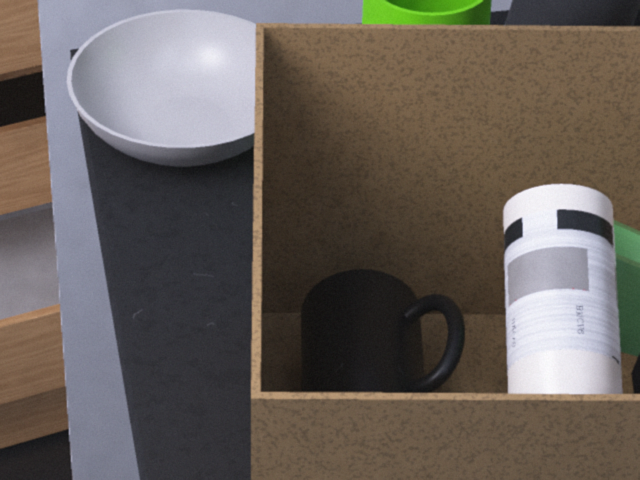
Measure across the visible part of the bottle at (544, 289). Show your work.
Physical size ~ 5.8 cm
Opposite edges: (505, 291), (616, 288)
Size in the image = sqrt((616 - 505)**2 + (291 - 288)**2) = 111 px
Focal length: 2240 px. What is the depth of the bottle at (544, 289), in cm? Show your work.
Distance from the camera = focal length * physical size / size in the image = 2240 * 5.8 / 111 = 117.0 cm
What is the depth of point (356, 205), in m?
1.341
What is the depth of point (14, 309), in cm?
259.2
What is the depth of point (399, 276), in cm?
137.9
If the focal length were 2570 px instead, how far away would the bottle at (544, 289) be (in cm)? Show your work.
Distance from the camera = focal length * physical size / size in the image = 2570 * 5.8 / 111 = 134.3 cm
